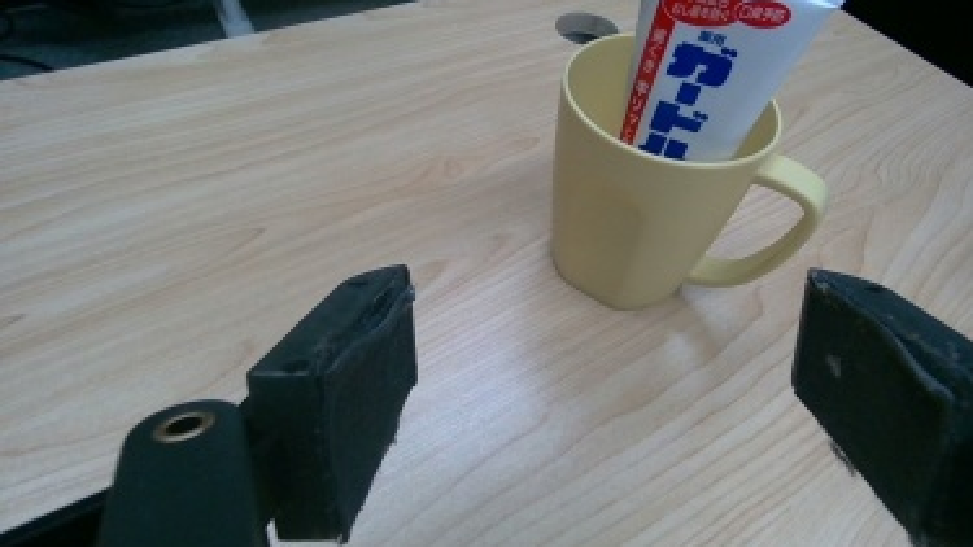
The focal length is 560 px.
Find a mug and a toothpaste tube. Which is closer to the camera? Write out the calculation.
Mug: pixel (644, 206), depth ≈ 21.1 cm
Toothpaste tube: pixel (735, 11), depth ≈ 16.9 cm
Depths: 16.9 < 21.1
Closer: toothpaste tube
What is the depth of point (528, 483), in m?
0.220
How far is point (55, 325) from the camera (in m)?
0.234
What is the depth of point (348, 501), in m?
0.073
